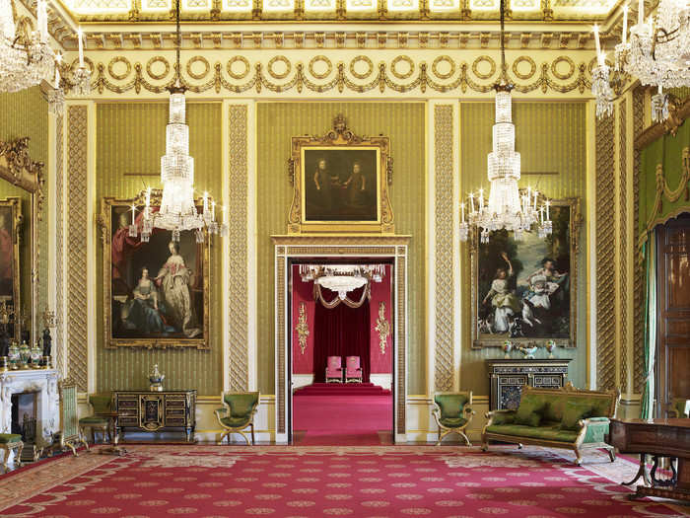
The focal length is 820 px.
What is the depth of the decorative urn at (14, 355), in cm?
1014.1
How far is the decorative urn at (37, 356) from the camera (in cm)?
1053.9
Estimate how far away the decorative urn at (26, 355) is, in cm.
1041.4
